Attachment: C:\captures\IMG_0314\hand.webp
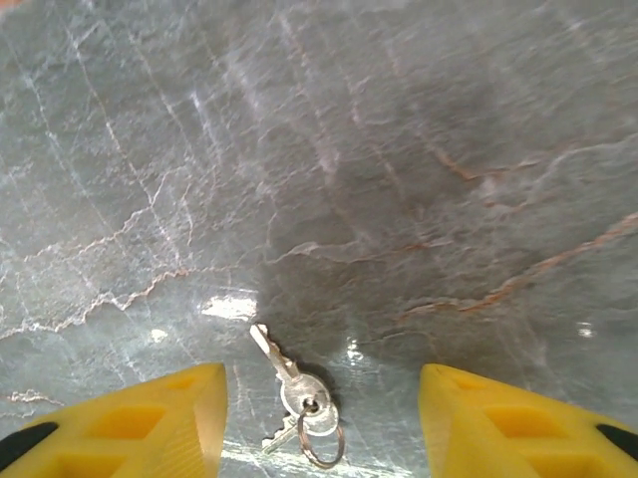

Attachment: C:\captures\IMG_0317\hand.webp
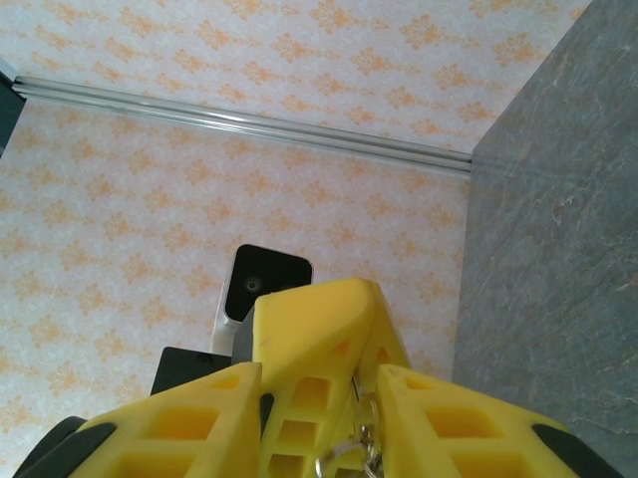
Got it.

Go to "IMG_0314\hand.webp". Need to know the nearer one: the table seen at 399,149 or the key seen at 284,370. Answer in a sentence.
The nearer one is the table.
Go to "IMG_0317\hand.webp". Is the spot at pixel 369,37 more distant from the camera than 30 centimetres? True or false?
true
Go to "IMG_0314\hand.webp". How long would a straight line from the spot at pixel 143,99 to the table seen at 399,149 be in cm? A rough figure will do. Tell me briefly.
Best guess: 7 centimetres.
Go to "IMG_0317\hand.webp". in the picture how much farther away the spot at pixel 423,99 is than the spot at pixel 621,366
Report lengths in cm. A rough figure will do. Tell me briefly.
Around 37 centimetres, I think.
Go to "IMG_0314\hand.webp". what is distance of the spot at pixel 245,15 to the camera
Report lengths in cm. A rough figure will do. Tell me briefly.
Roughly 9 centimetres from the viewpoint.
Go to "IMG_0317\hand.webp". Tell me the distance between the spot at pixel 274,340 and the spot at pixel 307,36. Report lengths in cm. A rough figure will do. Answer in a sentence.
I get 56 centimetres.
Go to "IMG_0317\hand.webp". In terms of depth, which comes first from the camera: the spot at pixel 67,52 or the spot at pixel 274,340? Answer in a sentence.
The spot at pixel 274,340 sits closer.
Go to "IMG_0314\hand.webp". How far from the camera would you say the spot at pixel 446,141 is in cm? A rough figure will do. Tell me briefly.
Close to 8 centimetres.
